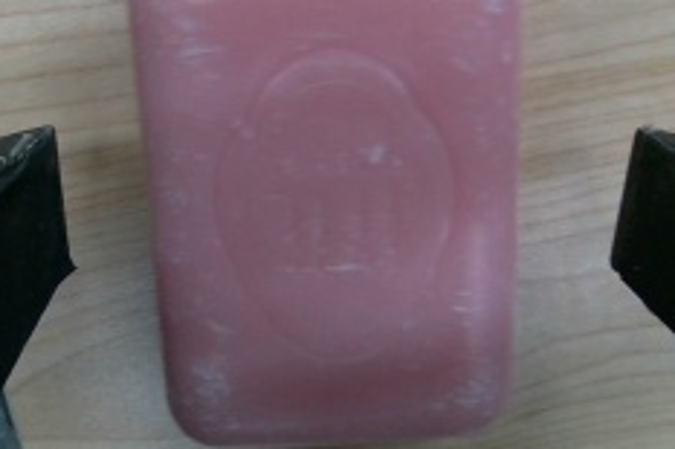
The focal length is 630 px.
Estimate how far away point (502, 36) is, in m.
0.079
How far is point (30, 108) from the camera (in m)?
0.110
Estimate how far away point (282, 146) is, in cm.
8.1
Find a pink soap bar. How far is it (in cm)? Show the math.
Location: (323, 21)
Endpoints: (153, 184), (515, 171)
Apparent size = sqrt((515 - 153)**2 + (184 - 171)**2) = 362 px
Physical size ~ 4.8 cm
Depth = focal length * physical size / apparent size = 630 * 4.8 / 362 = 8.4 cm
